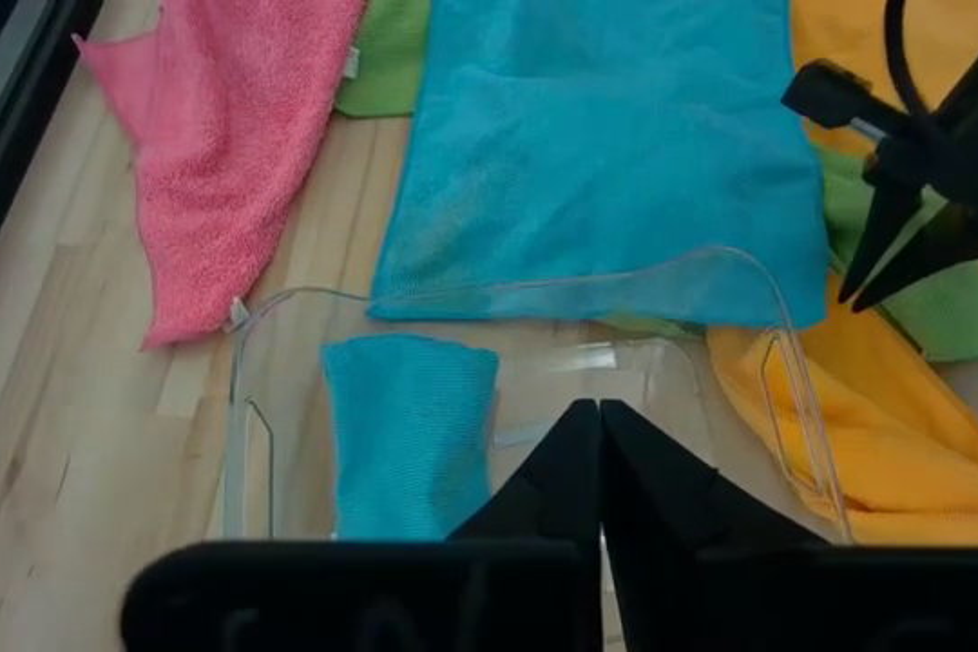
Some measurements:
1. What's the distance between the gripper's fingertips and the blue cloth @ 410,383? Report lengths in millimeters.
Estimated at 209 mm.
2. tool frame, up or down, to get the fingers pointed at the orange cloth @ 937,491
It's down in the gripper's frame.
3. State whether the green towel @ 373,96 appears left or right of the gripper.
Hmm, left.
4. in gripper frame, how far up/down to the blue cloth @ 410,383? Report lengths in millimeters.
It's 72 mm down in the gripper's frame.
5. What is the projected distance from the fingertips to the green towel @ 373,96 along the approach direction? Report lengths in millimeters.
Around 360 mm forward.
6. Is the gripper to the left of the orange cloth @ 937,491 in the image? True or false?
True.
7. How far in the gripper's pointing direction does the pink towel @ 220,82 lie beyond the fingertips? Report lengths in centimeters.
About 34.0 cm, forward only.
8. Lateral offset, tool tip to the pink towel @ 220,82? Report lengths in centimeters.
It comes to 24.2 cm left.
